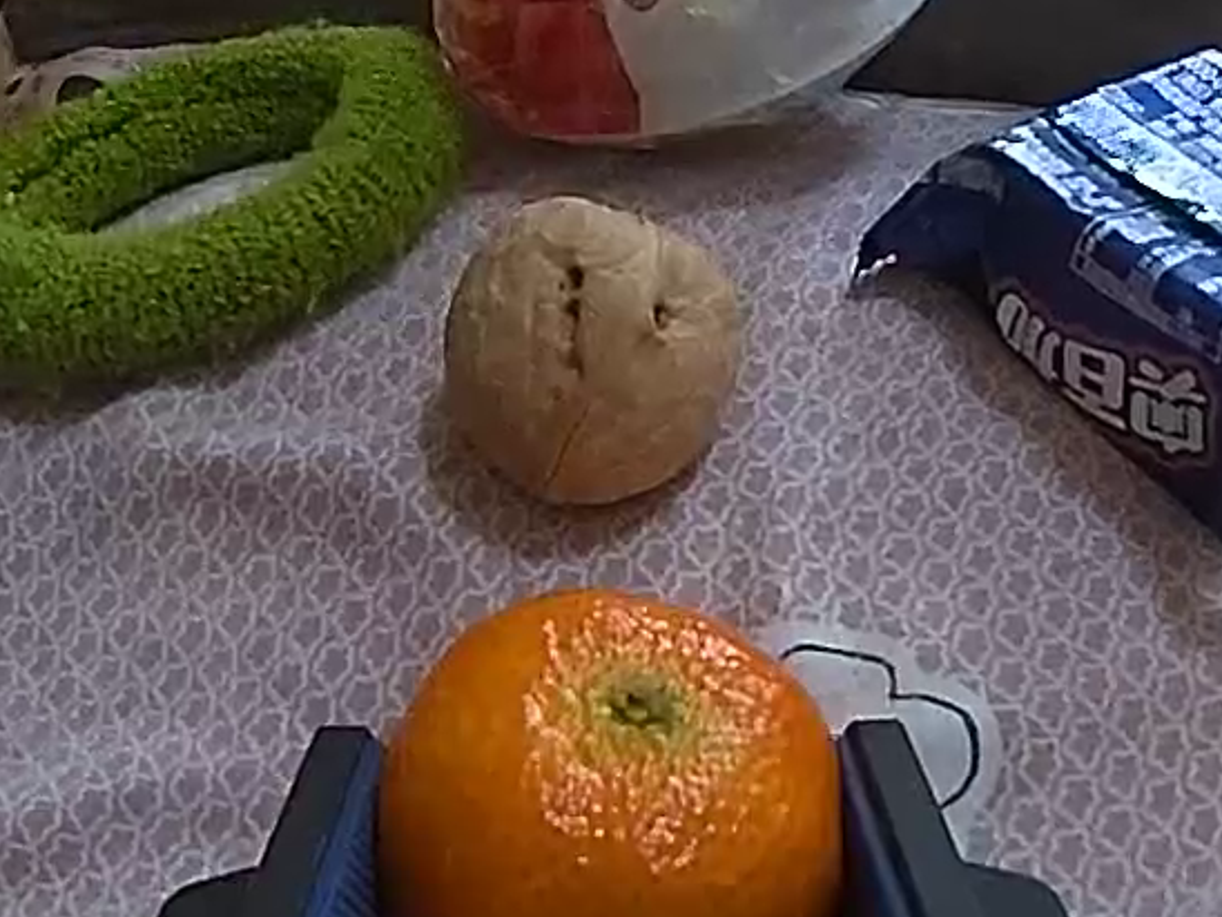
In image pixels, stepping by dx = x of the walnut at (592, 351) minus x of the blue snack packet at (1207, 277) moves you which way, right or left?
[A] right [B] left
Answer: B
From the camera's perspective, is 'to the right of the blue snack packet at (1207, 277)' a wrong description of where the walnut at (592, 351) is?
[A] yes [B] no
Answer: A
